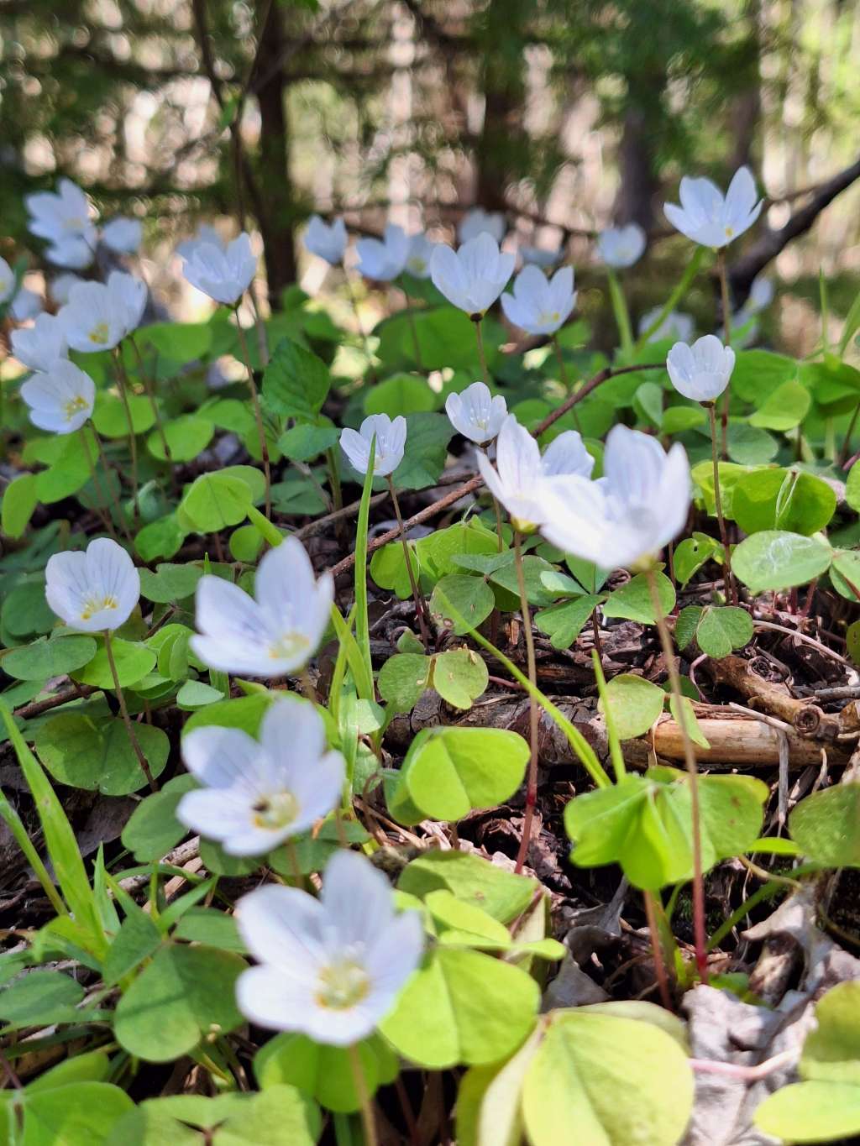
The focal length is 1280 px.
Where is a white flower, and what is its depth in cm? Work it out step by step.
Position in the image: (328, 952)
Opposite edges: (245, 1014), (392, 902)
Size in pixels = √((392 − 245)² + (1014 − 902)²) = 185 px
Actual size ≈ 2.1 cm
Distance from the camera = focal length × actual size ÷ size in pixels = 1280 × 2.1 ÷ 185 = 14.5 cm
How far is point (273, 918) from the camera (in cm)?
14.7
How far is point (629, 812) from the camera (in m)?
0.169
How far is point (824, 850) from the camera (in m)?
0.175
